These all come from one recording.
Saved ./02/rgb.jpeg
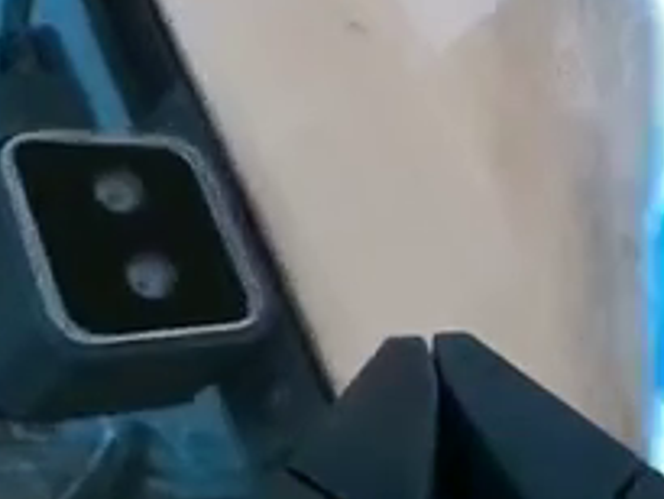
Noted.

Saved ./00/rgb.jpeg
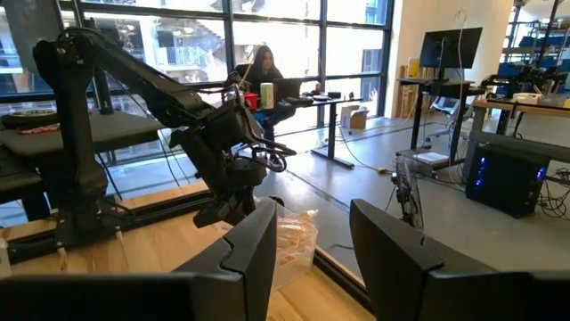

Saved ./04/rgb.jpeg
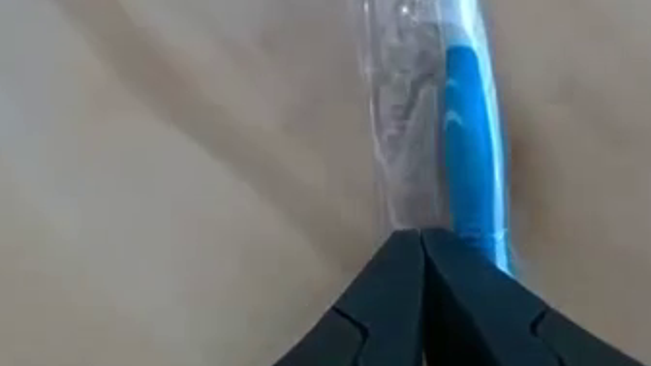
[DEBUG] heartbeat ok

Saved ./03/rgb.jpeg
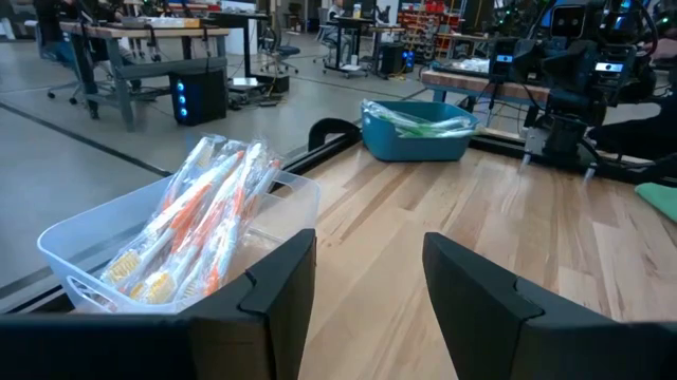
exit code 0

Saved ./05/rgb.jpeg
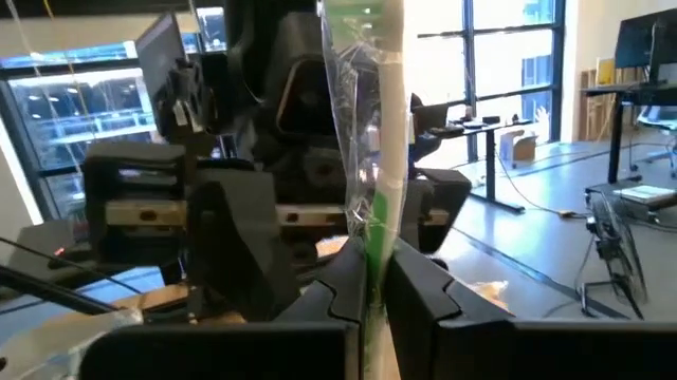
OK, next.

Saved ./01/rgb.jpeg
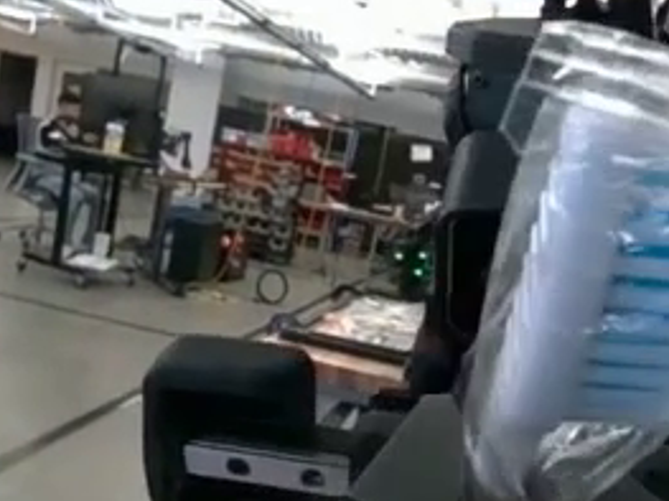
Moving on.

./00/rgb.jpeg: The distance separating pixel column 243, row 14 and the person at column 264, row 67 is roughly 131 cm.
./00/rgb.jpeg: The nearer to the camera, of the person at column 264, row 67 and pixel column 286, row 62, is the person at column 264, row 67.
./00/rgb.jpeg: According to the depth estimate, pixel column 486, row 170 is 244 cm from the camera.
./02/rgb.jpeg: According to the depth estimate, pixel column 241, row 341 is 20 cm from the camera.
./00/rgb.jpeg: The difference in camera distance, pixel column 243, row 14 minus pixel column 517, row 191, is 134 cm.
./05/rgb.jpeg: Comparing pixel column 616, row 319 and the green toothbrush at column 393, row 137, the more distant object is pixel column 616, row 319.
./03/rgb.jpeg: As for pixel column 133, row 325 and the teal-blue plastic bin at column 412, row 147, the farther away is the teal-blue plastic bin at column 412, row 147.
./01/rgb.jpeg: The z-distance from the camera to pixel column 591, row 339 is 8 cm.
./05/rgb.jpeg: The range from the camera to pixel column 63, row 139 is 303 cm.
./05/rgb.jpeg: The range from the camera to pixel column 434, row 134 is 260 cm.
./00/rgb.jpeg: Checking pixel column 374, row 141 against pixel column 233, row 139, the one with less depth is pixel column 233, row 139.
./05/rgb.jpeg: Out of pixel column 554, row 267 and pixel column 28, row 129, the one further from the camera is pixel column 28, row 129.
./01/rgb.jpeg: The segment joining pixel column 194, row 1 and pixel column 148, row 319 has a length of 207 cm.
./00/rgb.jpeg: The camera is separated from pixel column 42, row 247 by 60 cm.
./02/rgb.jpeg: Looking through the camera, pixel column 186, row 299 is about 19 cm away.
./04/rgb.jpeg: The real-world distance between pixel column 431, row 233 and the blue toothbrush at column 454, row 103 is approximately 2 cm.
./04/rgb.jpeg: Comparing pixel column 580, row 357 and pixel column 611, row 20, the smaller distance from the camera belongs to pixel column 580, row 357.
